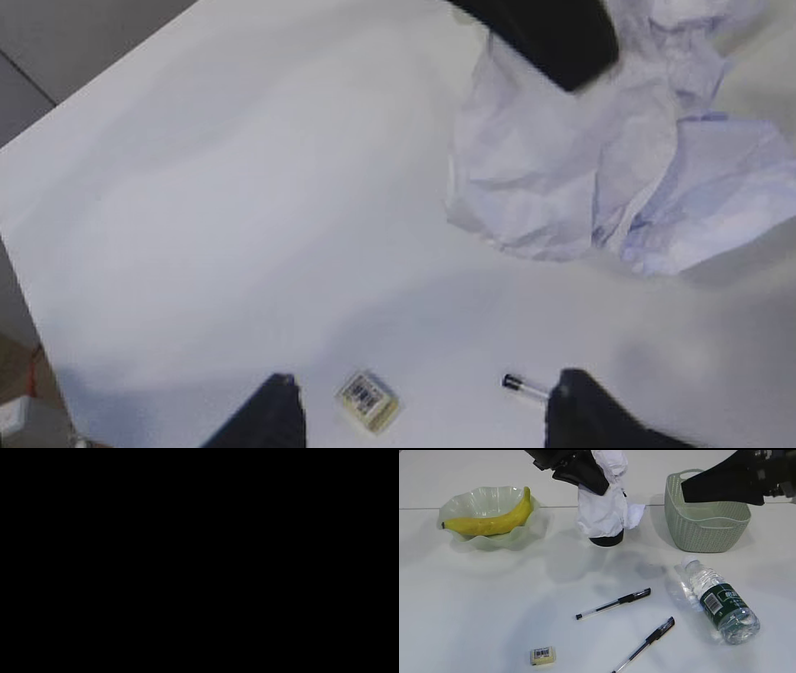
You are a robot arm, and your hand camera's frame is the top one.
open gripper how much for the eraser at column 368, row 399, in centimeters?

3.6 centimeters

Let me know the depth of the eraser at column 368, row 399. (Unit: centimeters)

43.2 centimeters

